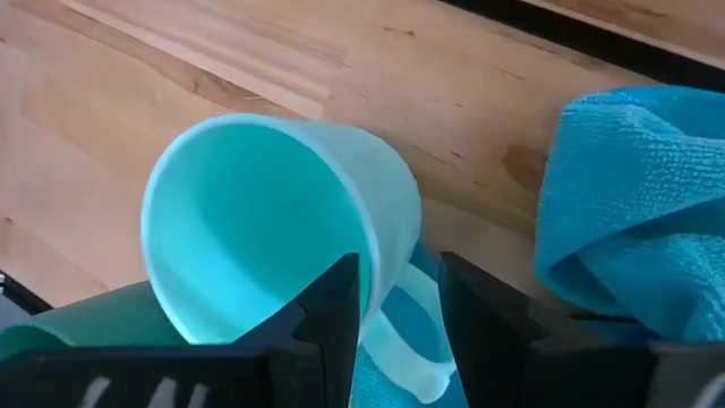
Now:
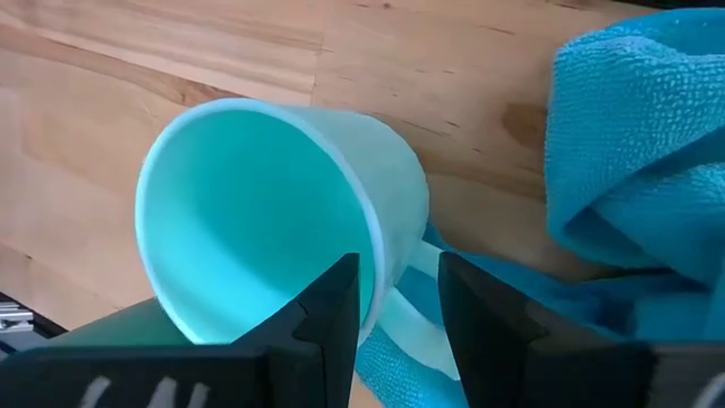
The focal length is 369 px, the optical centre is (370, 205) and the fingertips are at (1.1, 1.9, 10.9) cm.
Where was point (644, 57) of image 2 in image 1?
[642, 130]
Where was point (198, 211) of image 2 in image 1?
[203, 211]
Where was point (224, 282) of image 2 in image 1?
[223, 281]
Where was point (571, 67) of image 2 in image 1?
[576, 124]
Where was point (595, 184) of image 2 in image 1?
[583, 235]
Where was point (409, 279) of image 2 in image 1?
[393, 299]
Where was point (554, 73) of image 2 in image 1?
[559, 125]
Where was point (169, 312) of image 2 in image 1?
[165, 308]
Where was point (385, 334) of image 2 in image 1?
[365, 351]
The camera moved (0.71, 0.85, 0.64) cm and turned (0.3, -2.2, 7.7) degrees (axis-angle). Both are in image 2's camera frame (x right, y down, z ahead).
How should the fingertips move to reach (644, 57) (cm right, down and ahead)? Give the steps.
Match in image 1: (642, 130)
Lens distortion: small
With the camera's turn undone = (642, 130) rotated by (-0.3, 2.2, -7.7) degrees = (651, 92)
Disparity in y = 92 - 57 = 35 px
Pixels from centre = 92 - 205 = -113 px
Depth = (focal length × move down - pixels from centre × move ahead) / disparity = (369 × 0.85 - (-113) × 0.64) / 35 = (313.65 - (-72.32)) / 35 = 385.97 / 35 = 11.0 cm
Right of the camera ≈ 8.3 cm
Down from the camera ≈ -4.5 cm
From the fingertips = (right, down, depth) - fingertips = (8.3, -4.5, 11.0) - (1.1, 1.9, 10.9) = (7.2, -6.4, 0.1) cm
Is that point where the fingertips would close? no
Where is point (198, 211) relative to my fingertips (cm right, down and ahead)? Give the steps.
Match in image 1: (203, 211)
Lens distortion: small
With the camera's turn undone = (203, 211) rotated by (-0.3, 2.2, -7.7) degrees = (222, 234)
Disparity in x = 222 - 198 = 24 px
Pixels from centre = 222 - 370 = -148 px
Depth = (focal length × move right - pixels from centre × move ahead) / disparity = (369 × 0.71 - (-148) × 0.64) / 24 = (261.99 - (-94.72)) / 24 = 356.71 / 24 = 14.9 cm
Right of the camera = (x - centre x) × depth / focal length = (198 - 370) × 14.9 / 369 = -6.9 cm
Down from the camera = (y - centre y) × depth / focal length = (211 - 205) × 14.9 / 369 = 0.2 cm
From the fingertips = (right, down, depth) - fingertips = (-6.9, 0.2, 14.9) - (1.1, 1.9, 10.9) = (-8.0, -1.7, 4.0) cm
Is that point where the fingertips would close? no
